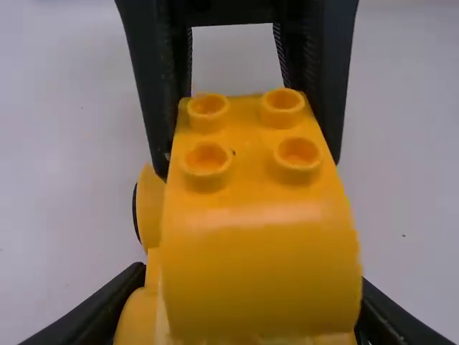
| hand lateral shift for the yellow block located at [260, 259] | 0.3 cm to the right. |
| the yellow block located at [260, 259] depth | 4.4 cm. |
